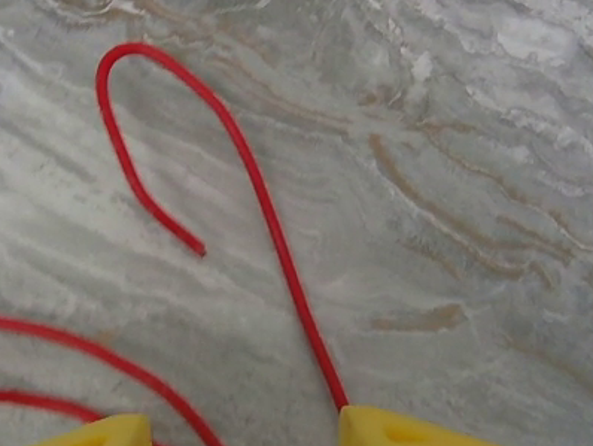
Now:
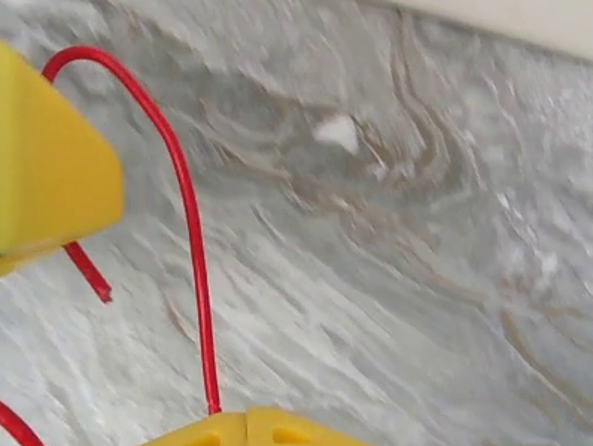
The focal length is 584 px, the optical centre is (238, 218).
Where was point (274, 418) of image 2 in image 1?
on the gripper
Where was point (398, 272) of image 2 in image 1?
[224, 99]
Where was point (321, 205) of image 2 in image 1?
[94, 12]
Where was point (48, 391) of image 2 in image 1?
out of view
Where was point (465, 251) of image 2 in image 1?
[313, 60]
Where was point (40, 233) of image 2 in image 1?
moved
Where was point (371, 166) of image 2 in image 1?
out of view
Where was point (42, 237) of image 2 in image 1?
moved
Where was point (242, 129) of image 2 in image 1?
out of view
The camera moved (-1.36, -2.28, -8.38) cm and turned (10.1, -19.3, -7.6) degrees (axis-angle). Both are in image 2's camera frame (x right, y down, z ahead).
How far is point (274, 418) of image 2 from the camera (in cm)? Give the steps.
In image 1: it moves with the camera, so can't triangulate
Estimated depth ≈ 8.6 cm
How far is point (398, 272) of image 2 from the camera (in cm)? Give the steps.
In image 1: (224, 99)
Lens distortion: small
Without the rotation = (224, 99) rotated by (-10.1, 19.3, 7.6) degrees = (435, 213)
Shift in y = 213 − 272 = -59 px
Pixels from centre = 213 − 218 = -5 px
Depth = (focal length × move down − pixels from centre × move ahead) / shift = (584 × (-2.28) − (-5) × (-8.38)) / (-59) = (-1331.52 − 41.9) / (-59) = -1373.42 / (-59) = 23.3 cm
